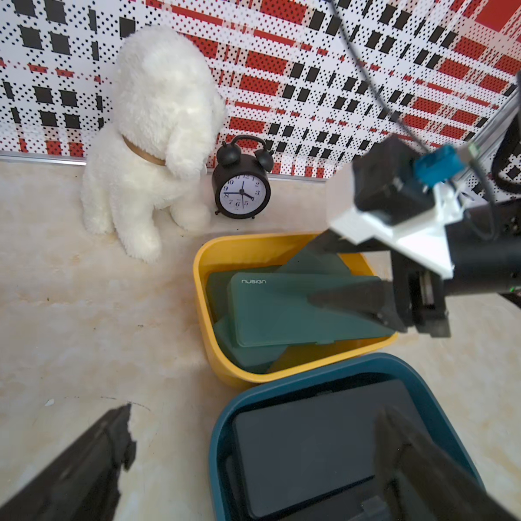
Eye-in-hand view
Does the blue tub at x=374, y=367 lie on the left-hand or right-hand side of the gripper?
right
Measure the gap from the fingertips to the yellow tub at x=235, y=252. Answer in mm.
279 mm
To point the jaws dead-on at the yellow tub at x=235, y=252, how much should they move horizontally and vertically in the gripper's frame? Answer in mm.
18 mm to the left; 73 mm down
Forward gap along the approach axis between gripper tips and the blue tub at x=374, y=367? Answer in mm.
172 mm
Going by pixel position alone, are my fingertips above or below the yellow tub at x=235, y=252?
below
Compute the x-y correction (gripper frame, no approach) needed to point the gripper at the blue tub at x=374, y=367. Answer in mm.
136 mm to the right; 157 mm down
